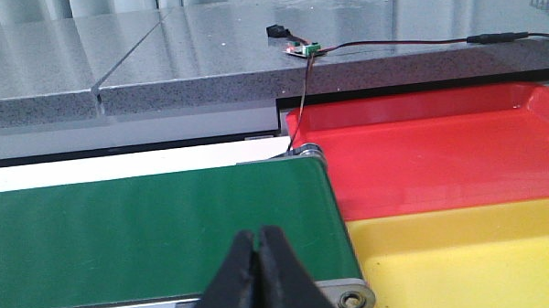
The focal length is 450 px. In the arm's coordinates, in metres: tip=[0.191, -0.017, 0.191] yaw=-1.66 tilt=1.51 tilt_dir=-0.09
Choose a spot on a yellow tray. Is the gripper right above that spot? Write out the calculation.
Yellow tray: at (458, 277)
Spot straight below the gripper: below the image
Gap right in the image ≈ 0.134 m
Gap up in the image ≈ 0.179 m
Image right, in the arm's axes = (cos(yaw), sin(yaw)) = (cos(-1.66), sin(-1.66)) = (-0.089, -0.996)
Image up, in the arm's axes = (-sin(yaw), cos(yaw)) = (0.996, -0.089)
Move = gap right × image right + gap up × image up = 0.134 × (-0.089, -0.996) + 0.179 × (0.996, -0.089) = (0.166, -0.149) m
New position = tip + move = (0.191, -0.017) + (0.166, -0.149) = (0.357, -0.166) m
Length of the move = √(0.166² + (-0.149)²) = 0.223 m
Lined up (within 0.02 m)? 0.223 ≥ 0.02, so no
